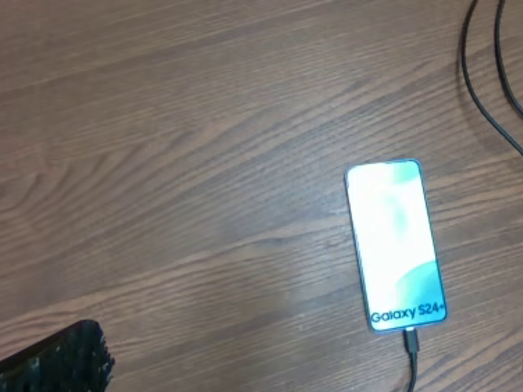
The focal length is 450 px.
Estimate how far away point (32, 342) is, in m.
0.398
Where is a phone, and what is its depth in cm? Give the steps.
Pixel: (402, 285)
Endpoints: (382, 163), (409, 327)
Size in pixels = sqrt((409 - 382)^2 + (327 - 163)^2) = 166 px
Actual size: about 15.9 cm
Depth = focal length * actual size / size in pixels = 450 * 15.9 / 166 = 43.1 cm
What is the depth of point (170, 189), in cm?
43.3
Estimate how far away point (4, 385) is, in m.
0.068
